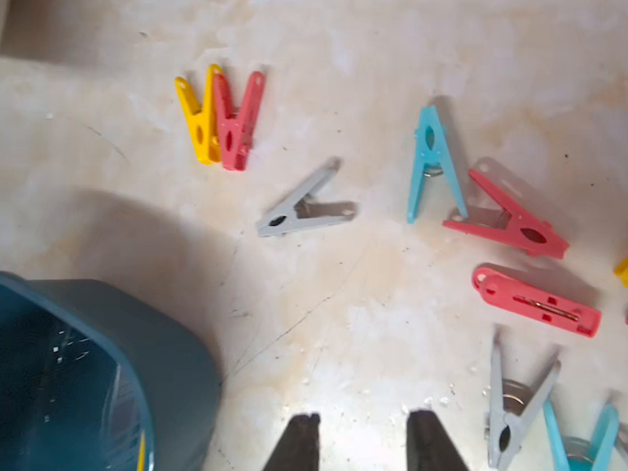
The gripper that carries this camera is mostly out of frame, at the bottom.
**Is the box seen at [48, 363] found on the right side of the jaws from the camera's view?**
no

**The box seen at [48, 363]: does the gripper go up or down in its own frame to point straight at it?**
down

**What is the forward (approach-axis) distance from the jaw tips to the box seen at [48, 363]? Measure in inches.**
5.4

